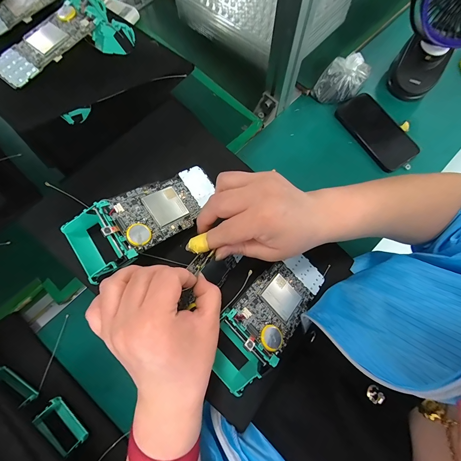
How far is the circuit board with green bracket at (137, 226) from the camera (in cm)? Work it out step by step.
Edge pixels: (75, 256), (206, 175)
Real span across the view ≈ 18.7 cm
Apparent span = √((206 − 75)² + (256 − 175)²) = 154 px
Focal length ≈ 250 px
Depth = focal length × real span ÷ apparent span = 250 × 18.7 ÷ 154 = 30.4 cm
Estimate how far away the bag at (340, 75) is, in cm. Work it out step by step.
Edge pixels: (360, 52), (320, 103)
Real span across the view ≈ 12.2 cm
Apparent span = √((360 − 320)² + (103 − 52)²) = 65 px
Depth = focal length × real span ÷ apparent span = 250 × 12.2 ÷ 65 = 46.9 cm
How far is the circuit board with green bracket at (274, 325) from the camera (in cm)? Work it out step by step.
Edge pixels: (303, 256), (228, 388)
Real span across the view ≈ 18.0 cm
Apparent span = √((303 − 228)² + (388 − 256)²) = 152 px
Depth = focal length × real span ÷ apparent span = 250 × 18.0 ÷ 152 = 29.6 cm
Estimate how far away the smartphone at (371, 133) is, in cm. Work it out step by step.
Edge pixels: (348, 100), (405, 164)
Real span across the view ≈ 16.5 cm
Apparent span = √((405 − 348)² + (164 − 100)²) = 86 px
Depth = focal length × real span ÷ apparent span = 250 × 16.5 ÷ 86 = 48.0 cm
